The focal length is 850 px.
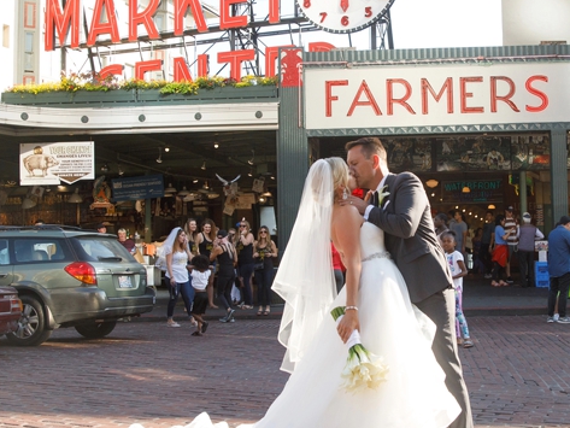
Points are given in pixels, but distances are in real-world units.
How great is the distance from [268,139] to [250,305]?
515 centimetres

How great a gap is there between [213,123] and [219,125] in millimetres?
147

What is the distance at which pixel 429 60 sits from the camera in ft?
61.2

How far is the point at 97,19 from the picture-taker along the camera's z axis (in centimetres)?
2527

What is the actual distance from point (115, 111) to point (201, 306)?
25.1 ft

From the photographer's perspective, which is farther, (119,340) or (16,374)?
(119,340)

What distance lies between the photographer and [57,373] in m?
9.83

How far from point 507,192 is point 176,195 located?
9.98m

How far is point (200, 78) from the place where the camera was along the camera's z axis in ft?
65.5

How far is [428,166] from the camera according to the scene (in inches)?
800

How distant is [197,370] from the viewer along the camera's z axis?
32.0 feet

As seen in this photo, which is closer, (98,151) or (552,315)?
(552,315)

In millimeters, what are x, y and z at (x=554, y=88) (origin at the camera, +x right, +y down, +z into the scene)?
(5976, -2781, 18283)

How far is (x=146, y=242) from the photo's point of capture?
76.8 feet

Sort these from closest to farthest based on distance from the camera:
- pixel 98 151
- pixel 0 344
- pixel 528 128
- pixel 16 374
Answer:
1. pixel 16 374
2. pixel 0 344
3. pixel 528 128
4. pixel 98 151

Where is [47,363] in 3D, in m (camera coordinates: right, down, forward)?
(-2.84, 1.80, 10.69)

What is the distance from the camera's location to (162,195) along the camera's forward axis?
2397cm

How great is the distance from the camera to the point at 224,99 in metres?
19.6

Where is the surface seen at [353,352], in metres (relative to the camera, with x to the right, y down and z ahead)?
(0.37, 0.73, 4.51)

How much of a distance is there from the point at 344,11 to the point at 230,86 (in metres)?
3.74

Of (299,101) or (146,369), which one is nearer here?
(146,369)

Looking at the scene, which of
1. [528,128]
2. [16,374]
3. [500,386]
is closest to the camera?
[500,386]

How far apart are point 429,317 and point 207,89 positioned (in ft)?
51.0
